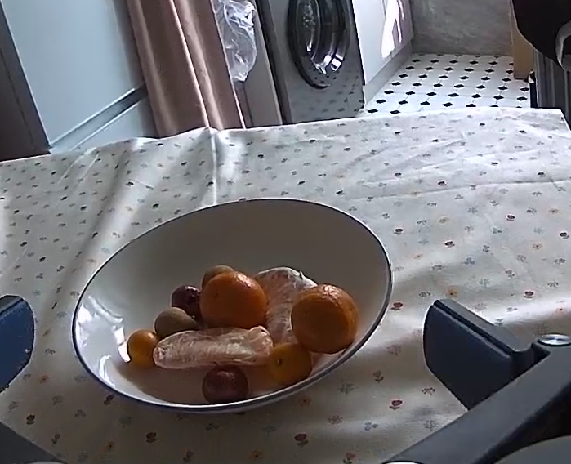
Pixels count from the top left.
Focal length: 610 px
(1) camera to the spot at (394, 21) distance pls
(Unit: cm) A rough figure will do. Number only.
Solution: 268
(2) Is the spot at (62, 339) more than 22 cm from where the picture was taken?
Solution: Yes.
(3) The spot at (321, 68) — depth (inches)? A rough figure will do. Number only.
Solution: 82
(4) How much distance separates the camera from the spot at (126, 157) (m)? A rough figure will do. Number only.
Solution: 0.67
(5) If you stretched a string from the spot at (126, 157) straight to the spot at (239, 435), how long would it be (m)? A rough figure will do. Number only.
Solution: 0.42
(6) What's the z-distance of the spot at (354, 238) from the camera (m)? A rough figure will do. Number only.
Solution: 0.42
